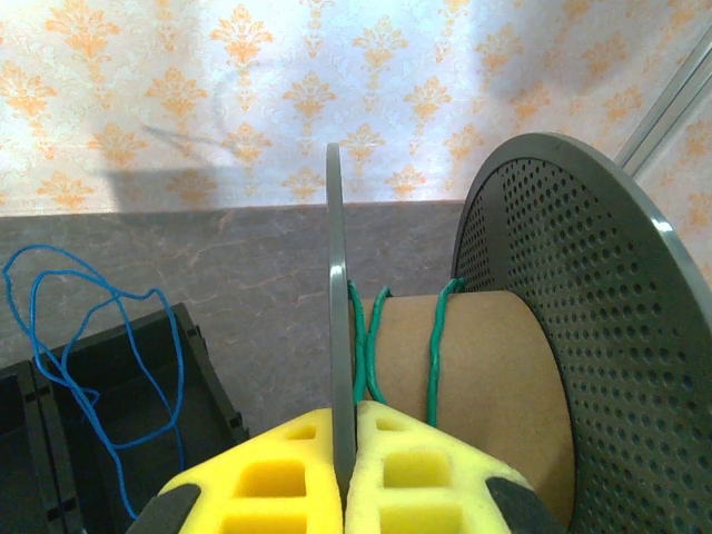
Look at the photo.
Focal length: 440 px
**Question:** distance from the spot at <205, 72> to the spool near <501, 368> in centimetres?
**Answer:** 43.9

**Question:** distance from the spot at <160, 58> to the spot at <194, 209> in centimetres?
**Answer:** 19.7

**Question:** distance from the spot at <256, 330> to the spot at <104, 375> in centimetres?
**Answer:** 14.8

**Question:** distance from the spot at <296, 130> to the spot at <325, 378> in centimetres?
**Answer:** 29.0

